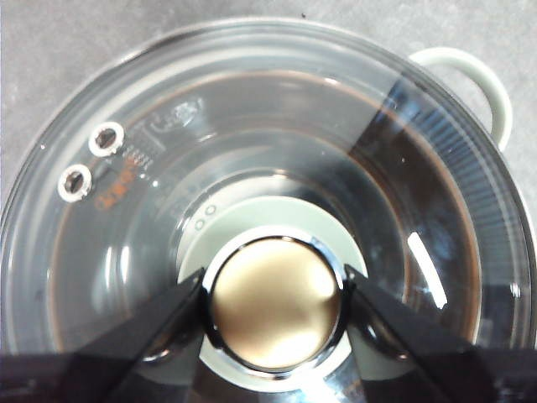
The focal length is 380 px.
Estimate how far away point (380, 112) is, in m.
0.20
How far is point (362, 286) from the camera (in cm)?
12.3
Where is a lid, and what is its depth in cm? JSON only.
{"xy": [239, 126], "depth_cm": 21.0}
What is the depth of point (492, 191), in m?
0.18
